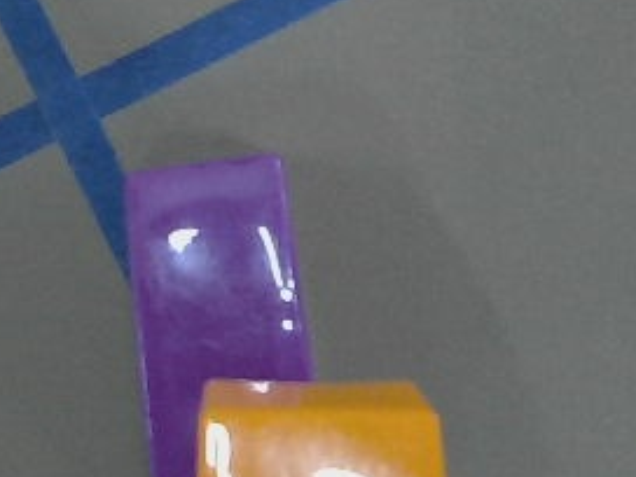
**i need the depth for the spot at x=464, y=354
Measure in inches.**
9.2 inches

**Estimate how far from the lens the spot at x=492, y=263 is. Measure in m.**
0.232 metres

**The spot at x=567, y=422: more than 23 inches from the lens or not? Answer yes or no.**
no

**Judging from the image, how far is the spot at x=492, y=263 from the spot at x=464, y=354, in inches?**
0.8 inches

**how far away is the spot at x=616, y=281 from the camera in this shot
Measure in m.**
0.233 metres

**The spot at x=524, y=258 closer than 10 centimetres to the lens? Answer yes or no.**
no

